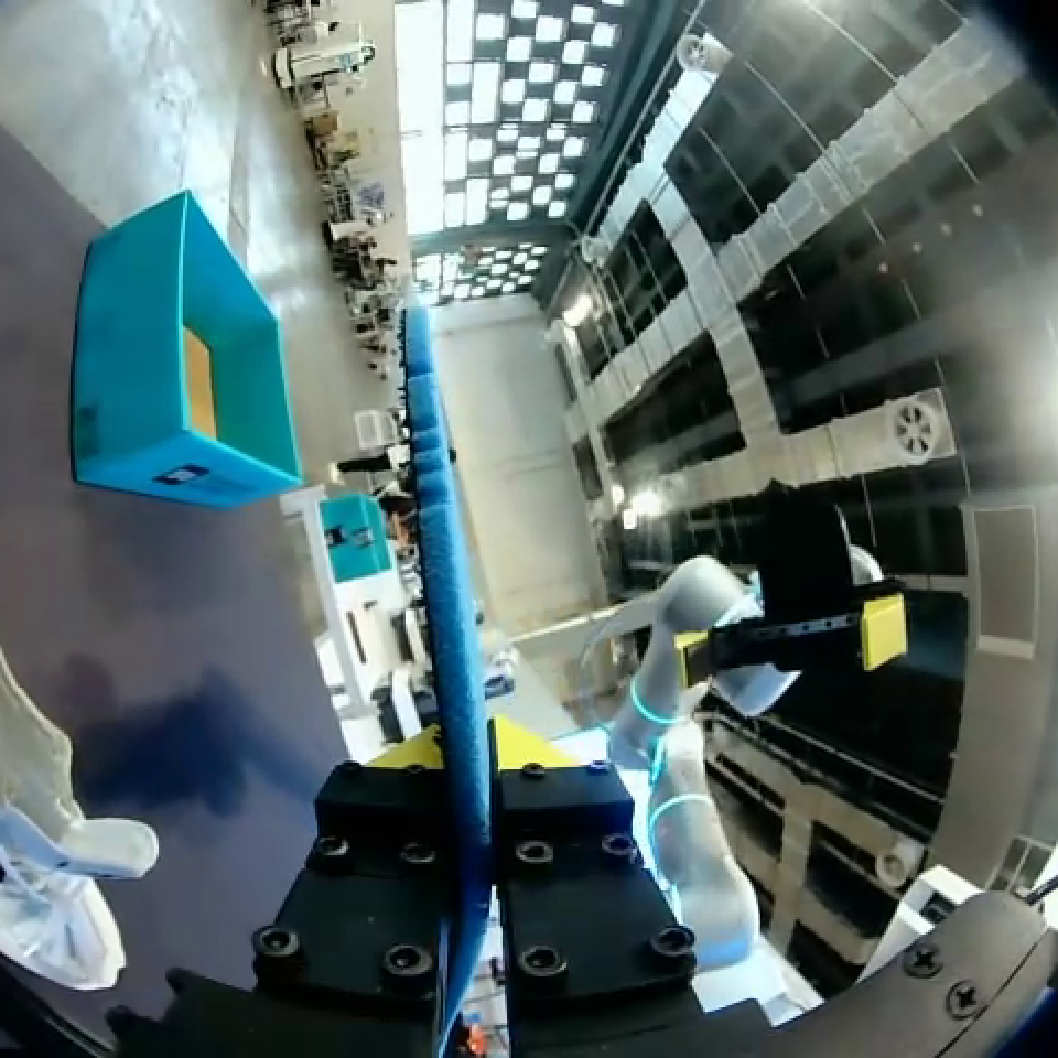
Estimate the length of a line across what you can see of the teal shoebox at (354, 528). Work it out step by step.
Real size ≈ 27.5 cm
Edges: (348, 497), (364, 577)
Size in pixels = √((364 − 348)² + (577 − 497)²) = 82 px
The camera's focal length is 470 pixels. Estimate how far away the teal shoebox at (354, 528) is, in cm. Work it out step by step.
Distance = focal length × real size ÷ size in pixels = 470 × 27.5 ÷ 82 = 157.6 cm
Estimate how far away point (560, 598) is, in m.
9.008
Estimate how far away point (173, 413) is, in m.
0.318
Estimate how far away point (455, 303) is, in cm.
897.2
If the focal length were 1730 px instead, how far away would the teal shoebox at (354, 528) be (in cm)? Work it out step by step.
Distance = focal length × real size ÷ size in pixels = 1730 × 27.5 ÷ 82 = 580.2 cm
